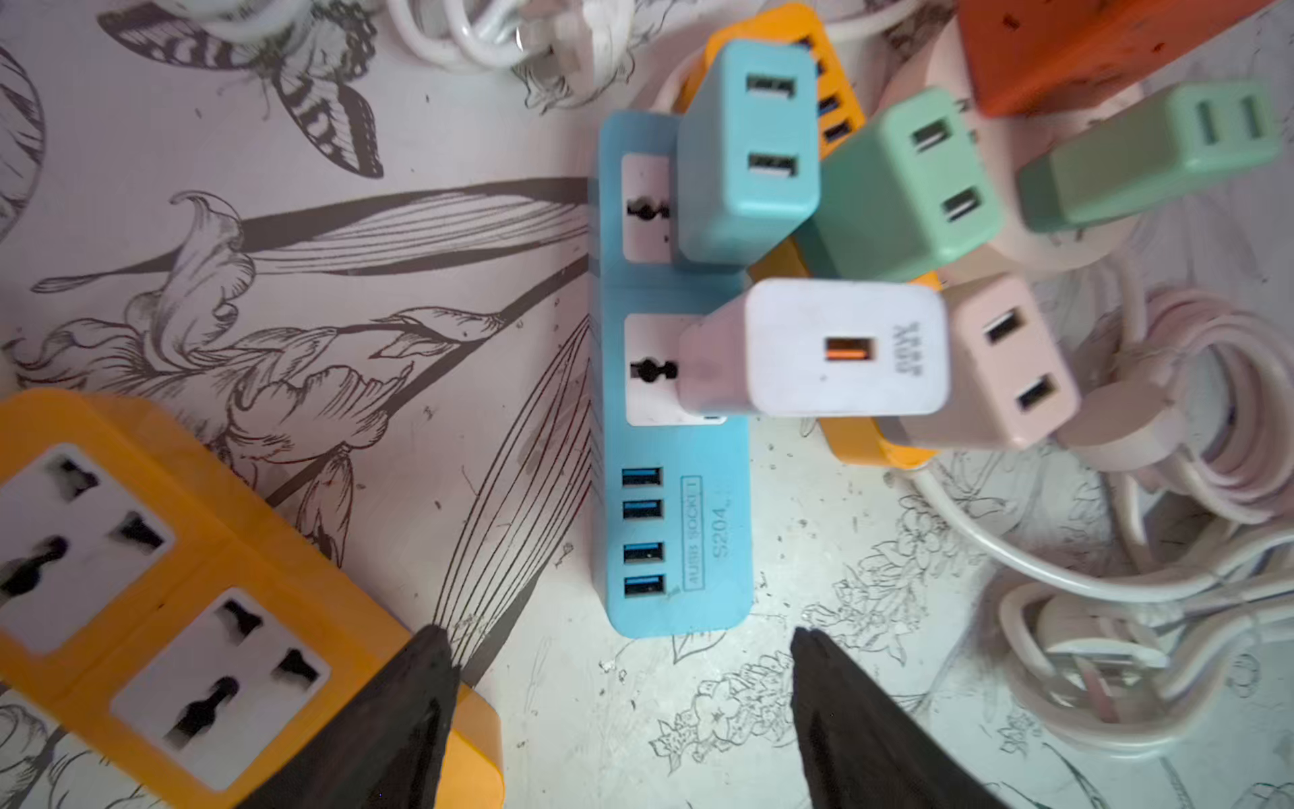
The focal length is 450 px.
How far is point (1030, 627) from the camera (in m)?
0.197
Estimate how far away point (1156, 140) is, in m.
0.135
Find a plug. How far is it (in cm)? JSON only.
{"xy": [1013, 397], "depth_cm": 11.7}
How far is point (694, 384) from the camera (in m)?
0.131
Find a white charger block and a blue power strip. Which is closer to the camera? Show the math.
White charger block: pixel (815, 346), depth ≈ 10.3 cm
Blue power strip: pixel (671, 520), depth ≈ 14.4 cm
Depths: 10.3 < 14.4
Closer: white charger block
